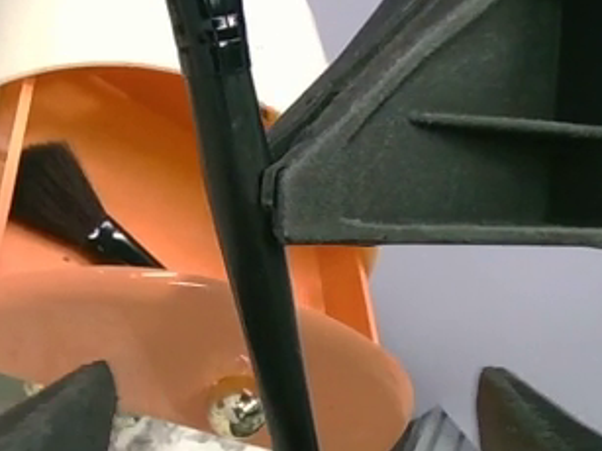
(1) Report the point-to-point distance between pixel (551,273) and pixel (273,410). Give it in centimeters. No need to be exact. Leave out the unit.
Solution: 59
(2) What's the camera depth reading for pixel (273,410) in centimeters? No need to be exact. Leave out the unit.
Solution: 15
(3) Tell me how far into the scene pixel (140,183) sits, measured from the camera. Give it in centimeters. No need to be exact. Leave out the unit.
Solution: 35
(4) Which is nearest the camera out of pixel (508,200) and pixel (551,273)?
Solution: pixel (508,200)
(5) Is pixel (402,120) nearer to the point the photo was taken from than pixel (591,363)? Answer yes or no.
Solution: yes
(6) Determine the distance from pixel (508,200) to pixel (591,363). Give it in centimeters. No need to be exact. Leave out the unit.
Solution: 60
